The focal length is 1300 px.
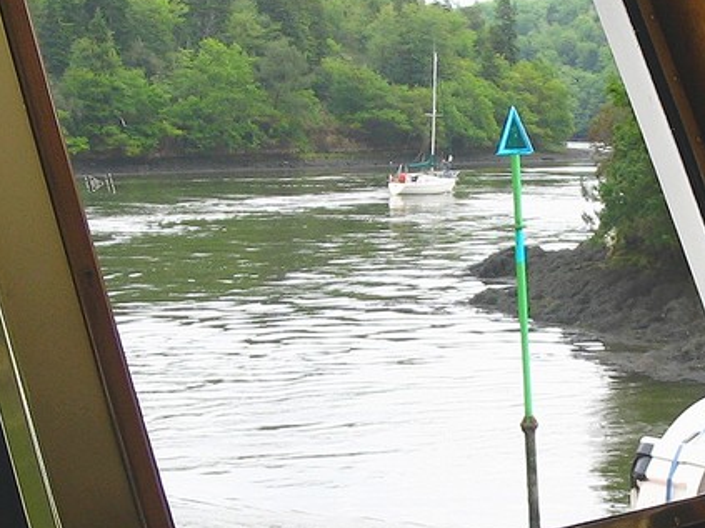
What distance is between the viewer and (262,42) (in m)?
1.84

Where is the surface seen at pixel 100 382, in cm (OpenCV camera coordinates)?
(-26, 13, 140)

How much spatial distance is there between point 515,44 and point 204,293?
69cm

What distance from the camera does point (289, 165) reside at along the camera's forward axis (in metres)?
1.89

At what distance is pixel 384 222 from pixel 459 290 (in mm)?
170

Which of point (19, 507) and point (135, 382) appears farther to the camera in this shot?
point (135, 382)

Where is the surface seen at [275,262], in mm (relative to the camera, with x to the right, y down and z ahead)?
(-106, -1, 1880)

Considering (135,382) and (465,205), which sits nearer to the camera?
(135,382)

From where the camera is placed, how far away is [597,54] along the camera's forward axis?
2198mm

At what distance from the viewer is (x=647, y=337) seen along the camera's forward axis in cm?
222

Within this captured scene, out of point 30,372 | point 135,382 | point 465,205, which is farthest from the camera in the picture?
point 465,205

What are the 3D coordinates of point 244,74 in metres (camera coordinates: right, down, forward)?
(-0.14, -0.26, 1.83)

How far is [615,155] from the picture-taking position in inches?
87.7

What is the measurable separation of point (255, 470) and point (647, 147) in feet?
3.01

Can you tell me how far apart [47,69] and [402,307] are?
622 mm

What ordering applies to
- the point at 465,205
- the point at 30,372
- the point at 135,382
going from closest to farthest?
the point at 30,372 → the point at 135,382 → the point at 465,205

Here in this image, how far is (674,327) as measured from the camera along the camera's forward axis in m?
2.22

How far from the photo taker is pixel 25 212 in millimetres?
1428

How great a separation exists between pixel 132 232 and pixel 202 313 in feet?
0.47

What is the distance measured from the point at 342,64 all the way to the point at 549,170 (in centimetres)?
43

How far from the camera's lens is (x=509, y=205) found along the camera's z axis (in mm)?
2117

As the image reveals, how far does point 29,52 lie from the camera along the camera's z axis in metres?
1.49

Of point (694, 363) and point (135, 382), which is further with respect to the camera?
point (694, 363)
